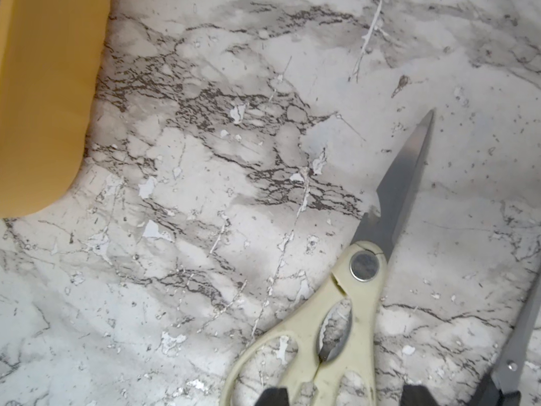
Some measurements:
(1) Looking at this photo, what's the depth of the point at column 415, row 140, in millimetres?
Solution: About 173 mm.
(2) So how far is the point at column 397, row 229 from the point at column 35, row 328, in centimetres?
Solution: About 21.5 cm.
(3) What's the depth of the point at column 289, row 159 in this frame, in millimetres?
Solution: About 194 mm.
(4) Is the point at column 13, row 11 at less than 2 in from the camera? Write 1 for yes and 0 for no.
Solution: 0
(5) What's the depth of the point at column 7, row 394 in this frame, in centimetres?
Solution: About 22.5 cm.
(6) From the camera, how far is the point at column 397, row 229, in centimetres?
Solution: About 17.3 cm.
